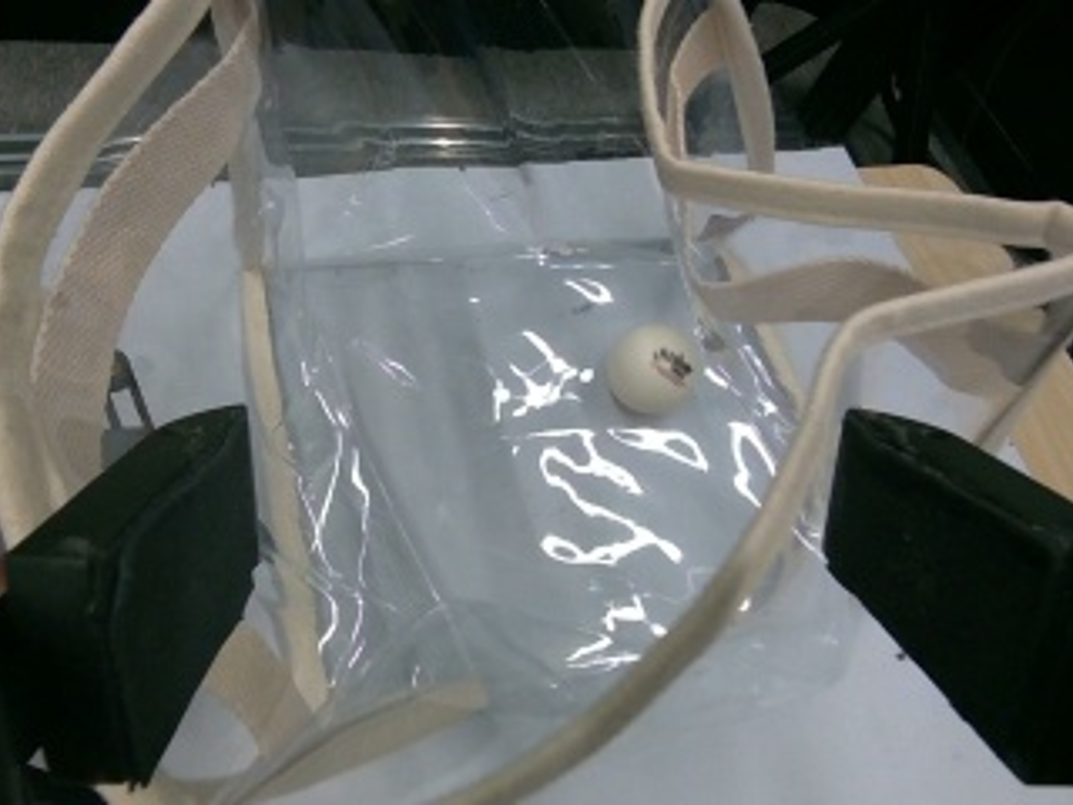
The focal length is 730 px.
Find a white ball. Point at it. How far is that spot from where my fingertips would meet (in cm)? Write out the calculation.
Where the fingertips would meet: at (539, 444), depth ≈ 11.2 cm
White ball: at (652, 363), depth ≈ 35.1 cm
Ahead = object depth - fingertip depth = 35.1 - 11.2 = 23.9 cm
Right of the fingertips ≈ 7.3 cm
Down from the fingertips ≈ -2.5 cm
Straight-line distance = √(ahead² + right² + down²) = √(23.9² + 7.3² + (-2.5)²) = 25.1 cm
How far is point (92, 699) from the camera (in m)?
0.064
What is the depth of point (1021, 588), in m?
0.066
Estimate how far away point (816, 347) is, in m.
0.370
